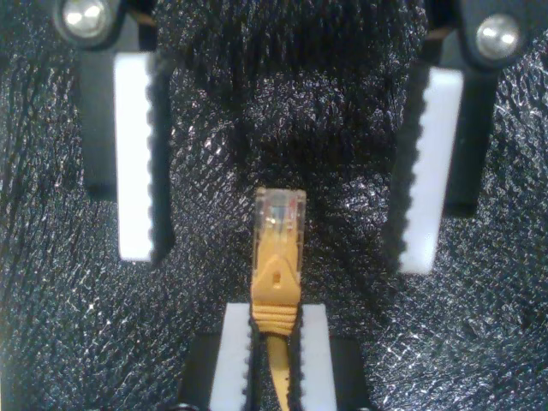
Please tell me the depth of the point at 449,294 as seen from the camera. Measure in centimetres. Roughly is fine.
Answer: It's about 35 centimetres away.
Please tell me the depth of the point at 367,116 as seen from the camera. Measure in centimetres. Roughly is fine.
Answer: About 37 centimetres from the camera.
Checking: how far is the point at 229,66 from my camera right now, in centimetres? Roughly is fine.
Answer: 38 centimetres or so.
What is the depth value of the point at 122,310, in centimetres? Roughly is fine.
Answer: The camera is 38 centimetres from the point at 122,310.
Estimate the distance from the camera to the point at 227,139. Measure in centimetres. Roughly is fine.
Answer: The point at 227,139 sits about 38 centimetres away.
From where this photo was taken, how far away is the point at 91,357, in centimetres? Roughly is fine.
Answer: That's 38 centimetres.
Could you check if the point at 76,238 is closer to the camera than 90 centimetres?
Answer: yep
